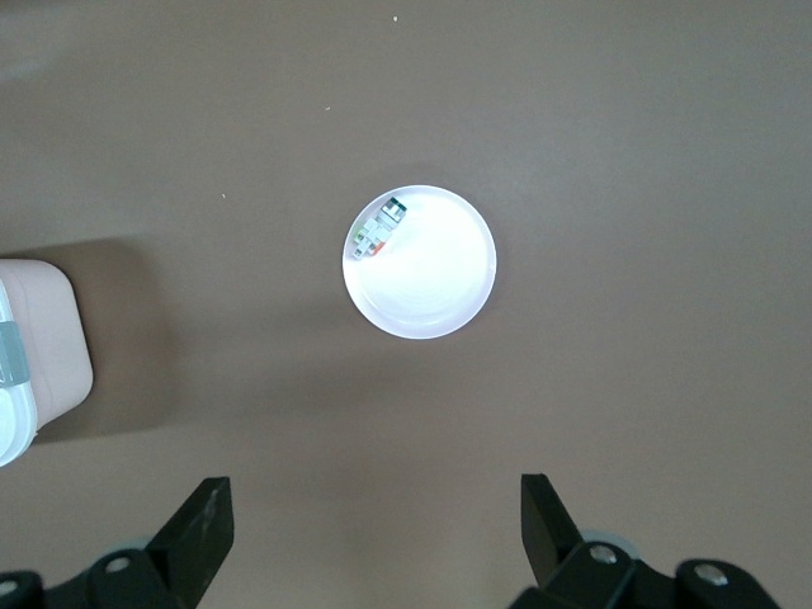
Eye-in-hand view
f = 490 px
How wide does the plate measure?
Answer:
~18.4 centimetres
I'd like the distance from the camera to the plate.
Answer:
~60.8 centimetres
